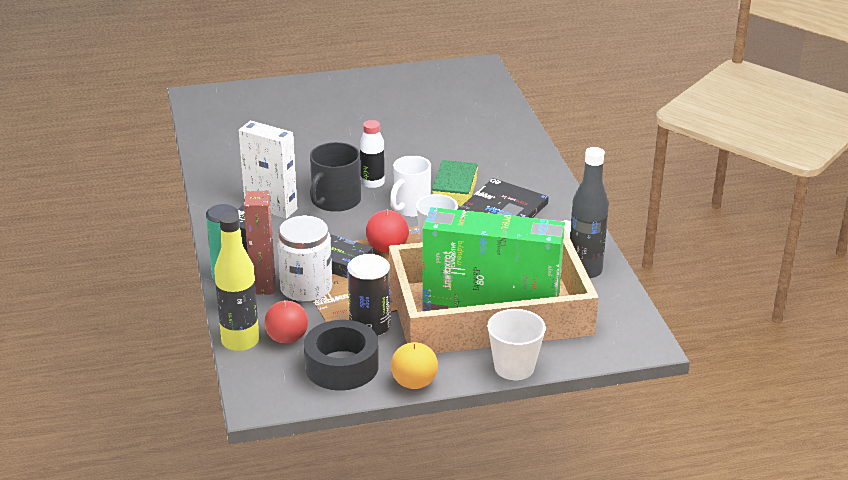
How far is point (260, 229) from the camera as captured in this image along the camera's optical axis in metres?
2.209

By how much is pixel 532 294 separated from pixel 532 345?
0.138 m

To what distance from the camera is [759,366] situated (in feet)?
10.898

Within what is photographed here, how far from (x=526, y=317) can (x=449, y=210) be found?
216 mm

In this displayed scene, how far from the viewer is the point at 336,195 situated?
2474 millimetres

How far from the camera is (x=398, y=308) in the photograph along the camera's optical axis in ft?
7.311

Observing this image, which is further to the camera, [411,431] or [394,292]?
[411,431]

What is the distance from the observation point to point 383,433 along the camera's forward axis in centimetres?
311.8

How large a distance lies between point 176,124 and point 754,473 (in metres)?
1.458

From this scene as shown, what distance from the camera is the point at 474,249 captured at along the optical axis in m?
2.148

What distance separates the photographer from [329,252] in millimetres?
2238

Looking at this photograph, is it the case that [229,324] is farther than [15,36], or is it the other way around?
[15,36]

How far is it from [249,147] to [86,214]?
5.191ft

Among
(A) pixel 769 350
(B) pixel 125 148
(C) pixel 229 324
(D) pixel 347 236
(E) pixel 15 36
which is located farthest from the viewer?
(E) pixel 15 36

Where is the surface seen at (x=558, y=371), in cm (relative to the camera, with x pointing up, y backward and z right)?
(-20.3, -212.0, 20.8)

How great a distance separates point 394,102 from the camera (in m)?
2.839

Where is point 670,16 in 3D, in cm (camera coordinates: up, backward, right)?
(81.1, -497.3, 89.5)
